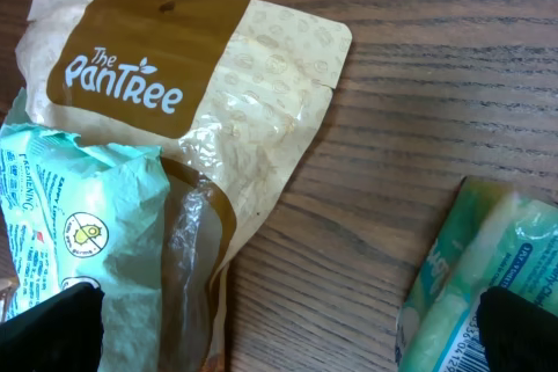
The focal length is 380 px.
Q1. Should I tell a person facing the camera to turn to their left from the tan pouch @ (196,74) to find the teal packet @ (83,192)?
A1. no

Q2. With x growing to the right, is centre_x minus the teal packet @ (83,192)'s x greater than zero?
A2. yes

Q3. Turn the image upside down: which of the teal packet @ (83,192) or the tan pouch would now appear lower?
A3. the tan pouch

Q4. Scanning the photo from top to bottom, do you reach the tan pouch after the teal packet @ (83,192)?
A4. no

